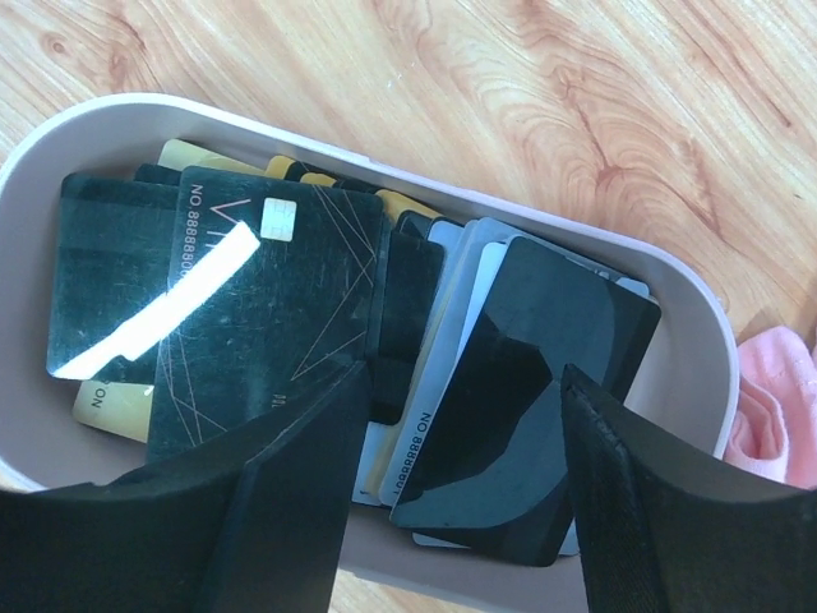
- In this image, how far are the gripper's fingertips from the black card at (x=484, y=498)? Report lengths in millimetres. A rough figure will do.
= 37
